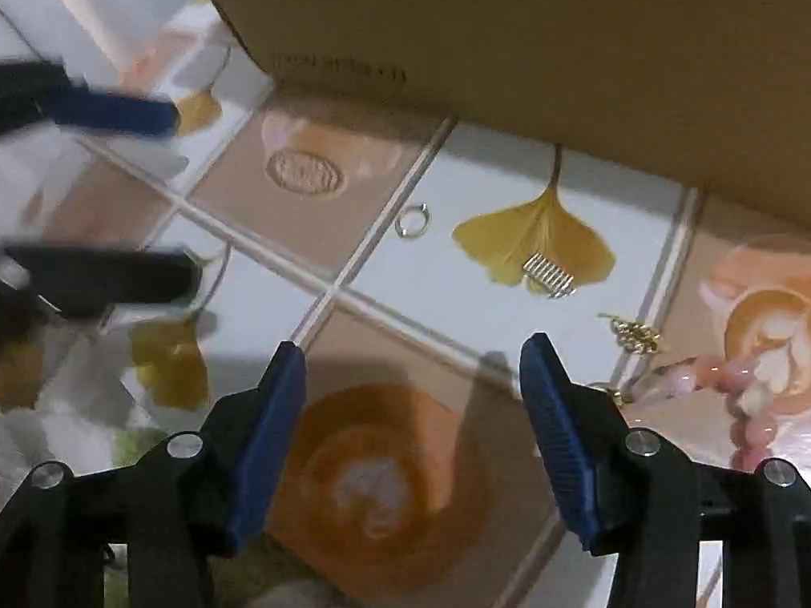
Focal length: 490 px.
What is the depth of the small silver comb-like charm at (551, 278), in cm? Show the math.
Actual size ≈ 1.7 cm
Opposite edges: (528, 258), (569, 293)
Size in the image = sqrt((569 - 528)^2 + (293 - 258)^2) = 54 px
Depth = focal length * actual size / size in the image = 490 * 1.7 / 54 = 15.4 cm
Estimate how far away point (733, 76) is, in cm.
9.9
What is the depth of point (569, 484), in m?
0.076
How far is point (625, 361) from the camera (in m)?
0.127
